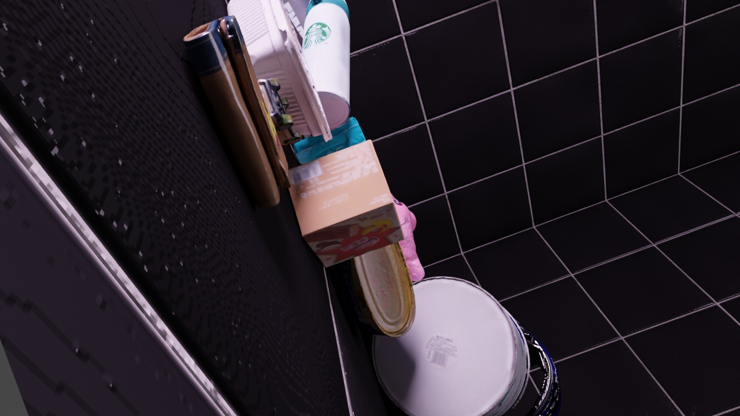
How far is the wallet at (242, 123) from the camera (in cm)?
35.6
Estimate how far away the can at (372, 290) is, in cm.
62.6
